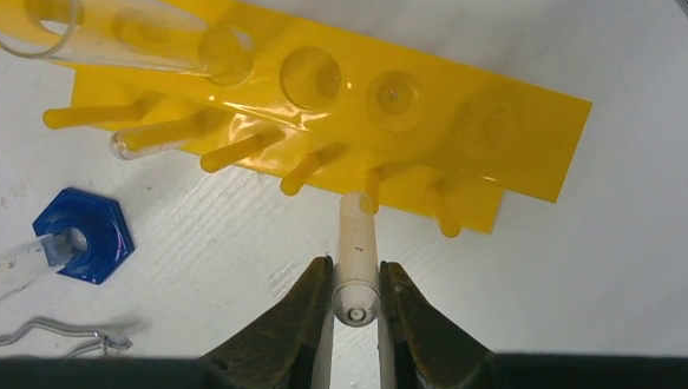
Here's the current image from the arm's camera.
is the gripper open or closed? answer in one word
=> closed
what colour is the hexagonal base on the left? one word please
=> blue
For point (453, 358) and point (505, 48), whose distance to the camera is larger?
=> Point (505, 48).
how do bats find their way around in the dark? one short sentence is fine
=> many bats make high-pitched calls and listen for the echoes.
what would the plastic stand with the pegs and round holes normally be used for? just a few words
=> holding test tubes
